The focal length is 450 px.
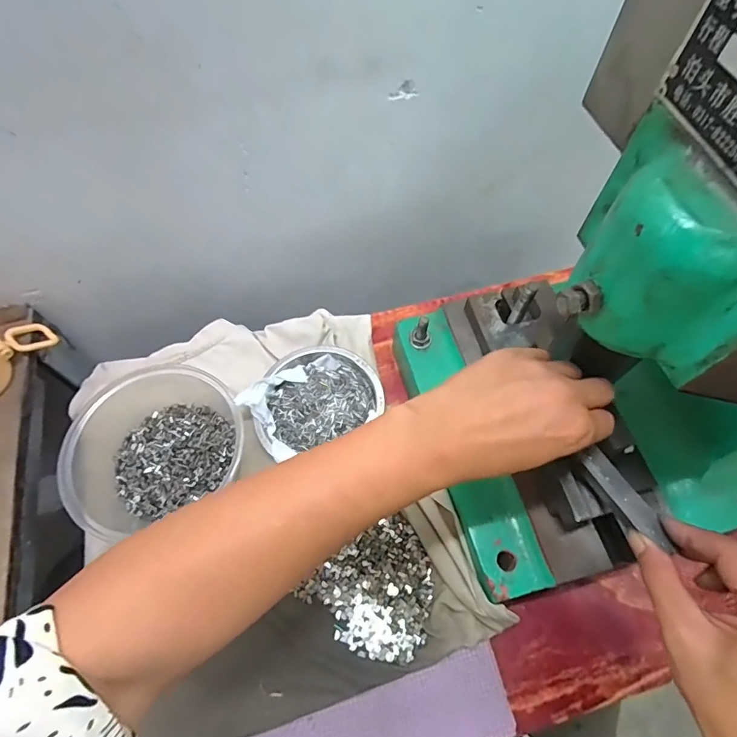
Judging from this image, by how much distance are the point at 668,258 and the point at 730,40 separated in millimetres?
77

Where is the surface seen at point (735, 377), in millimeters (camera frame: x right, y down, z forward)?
(169, 4, 205)

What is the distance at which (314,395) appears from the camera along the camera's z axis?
45.1cm

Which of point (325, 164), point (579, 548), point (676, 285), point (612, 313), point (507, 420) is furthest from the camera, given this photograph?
point (325, 164)

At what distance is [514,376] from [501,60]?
0.926ft

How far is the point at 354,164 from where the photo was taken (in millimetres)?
438

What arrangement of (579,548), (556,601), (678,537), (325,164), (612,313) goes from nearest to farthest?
(612,313), (678,537), (579,548), (556,601), (325,164)

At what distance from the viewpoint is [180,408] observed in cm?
42.2

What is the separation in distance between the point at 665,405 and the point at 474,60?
0.333 m

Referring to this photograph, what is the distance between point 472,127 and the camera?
426mm

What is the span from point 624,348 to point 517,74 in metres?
0.278

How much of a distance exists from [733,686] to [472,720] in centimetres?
18.7

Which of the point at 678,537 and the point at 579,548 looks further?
the point at 579,548

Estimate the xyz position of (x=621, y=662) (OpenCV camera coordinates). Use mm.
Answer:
(205, 239, 361)

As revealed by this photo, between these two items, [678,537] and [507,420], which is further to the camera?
[678,537]

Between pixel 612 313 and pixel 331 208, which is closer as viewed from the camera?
pixel 612 313

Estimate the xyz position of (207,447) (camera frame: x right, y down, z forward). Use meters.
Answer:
(-0.144, 0.071, 0.399)

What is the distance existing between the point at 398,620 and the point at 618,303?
29.2 centimetres

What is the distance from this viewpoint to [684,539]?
0.873 ft

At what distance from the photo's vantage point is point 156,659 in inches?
7.85

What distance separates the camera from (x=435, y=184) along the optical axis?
1.620 feet

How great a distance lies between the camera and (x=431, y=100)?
389 millimetres

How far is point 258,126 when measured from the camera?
368 millimetres
